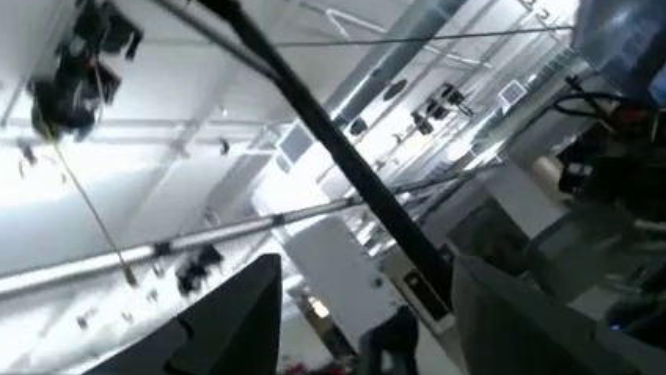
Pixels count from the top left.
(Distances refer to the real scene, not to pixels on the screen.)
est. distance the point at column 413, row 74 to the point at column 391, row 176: 1.04 metres
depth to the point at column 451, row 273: 0.80 metres
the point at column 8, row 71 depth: 2.37 metres
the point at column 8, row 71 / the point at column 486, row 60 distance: 3.99 metres
